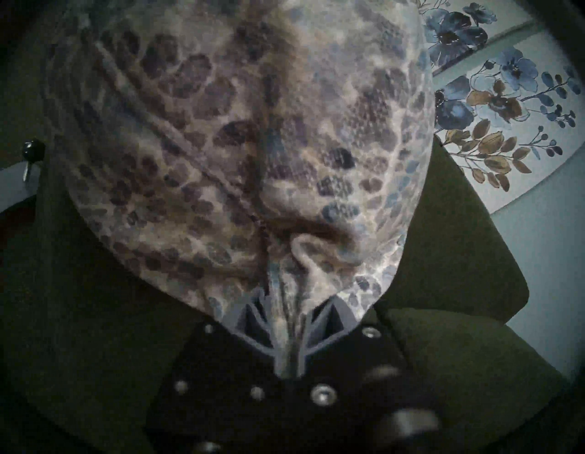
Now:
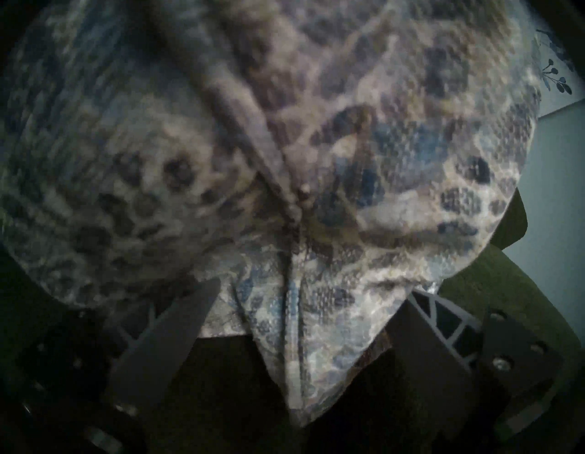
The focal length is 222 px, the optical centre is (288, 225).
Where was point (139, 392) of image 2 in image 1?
on the gripper
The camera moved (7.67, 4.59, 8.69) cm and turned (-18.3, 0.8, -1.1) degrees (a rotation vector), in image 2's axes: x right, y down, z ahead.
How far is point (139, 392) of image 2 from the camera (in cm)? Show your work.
In image 1: it moves with the camera, so can't triangulate
Depth ≈ 5.7 cm
